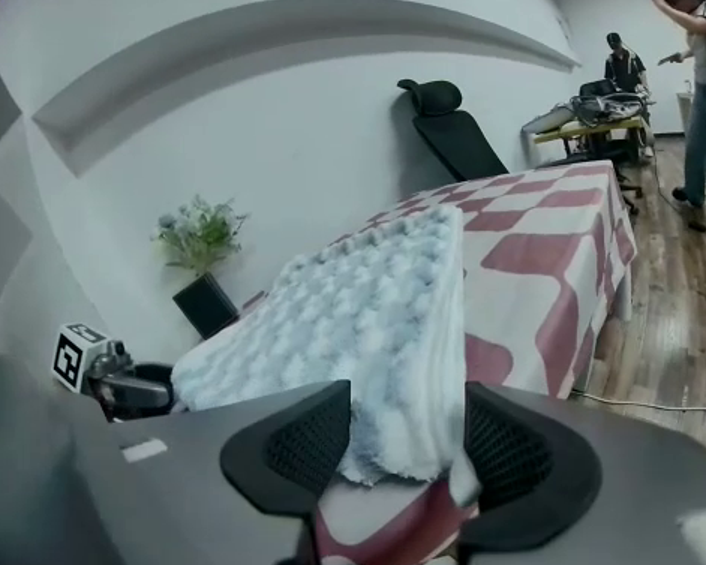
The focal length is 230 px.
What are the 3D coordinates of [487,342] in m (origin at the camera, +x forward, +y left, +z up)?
(0.122, -0.082, -0.039)

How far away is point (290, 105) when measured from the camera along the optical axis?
59.5 cm

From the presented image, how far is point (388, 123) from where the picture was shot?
730 millimetres

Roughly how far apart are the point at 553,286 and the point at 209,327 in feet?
1.901

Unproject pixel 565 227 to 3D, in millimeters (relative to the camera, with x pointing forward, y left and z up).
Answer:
(160, -210, 55)

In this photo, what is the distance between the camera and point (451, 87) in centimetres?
69.6

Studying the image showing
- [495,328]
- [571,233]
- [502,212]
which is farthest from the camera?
[502,212]

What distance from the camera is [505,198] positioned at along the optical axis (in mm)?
298

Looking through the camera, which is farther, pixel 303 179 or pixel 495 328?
pixel 303 179

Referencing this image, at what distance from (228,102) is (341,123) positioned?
0.353 m

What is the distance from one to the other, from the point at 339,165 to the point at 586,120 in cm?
131.5

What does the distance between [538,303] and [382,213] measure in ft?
1.977

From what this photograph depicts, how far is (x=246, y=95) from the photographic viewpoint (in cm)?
54.1

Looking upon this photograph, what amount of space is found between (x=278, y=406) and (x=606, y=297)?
0.375 metres

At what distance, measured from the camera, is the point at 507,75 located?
969 millimetres

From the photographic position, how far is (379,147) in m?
0.734

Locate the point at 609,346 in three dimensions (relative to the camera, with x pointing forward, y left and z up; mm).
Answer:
(517, -966, -275)

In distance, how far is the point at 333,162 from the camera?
0.683m

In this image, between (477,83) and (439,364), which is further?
(477,83)

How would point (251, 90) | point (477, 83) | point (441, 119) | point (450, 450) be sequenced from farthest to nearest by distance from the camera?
point (477, 83)
point (441, 119)
point (251, 90)
point (450, 450)

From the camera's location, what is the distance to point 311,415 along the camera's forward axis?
86 millimetres

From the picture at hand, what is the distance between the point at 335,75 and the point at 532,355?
3.051 ft

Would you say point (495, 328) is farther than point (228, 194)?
No
